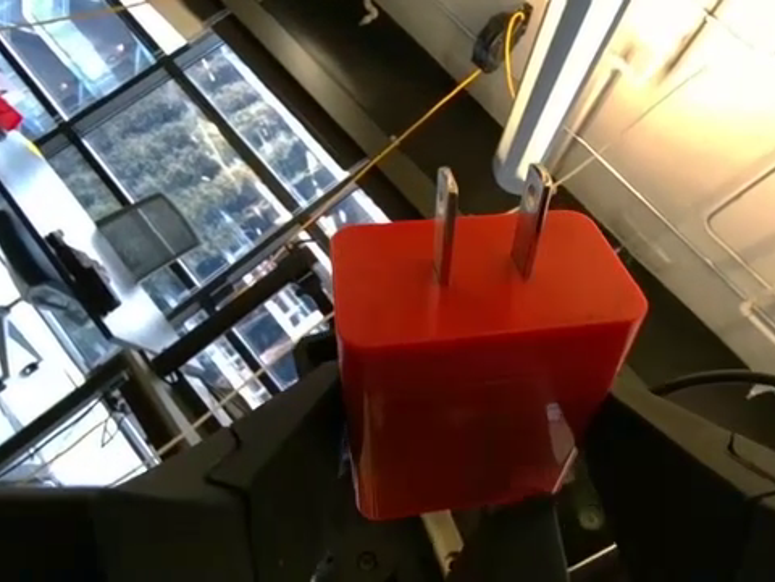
### Check whether the width of the red plug adapter is under 9 cm. Return a boolean.
true

### How far away from the viewer does the red plug adapter sit in centimeters? A rough figure will do.
8 cm

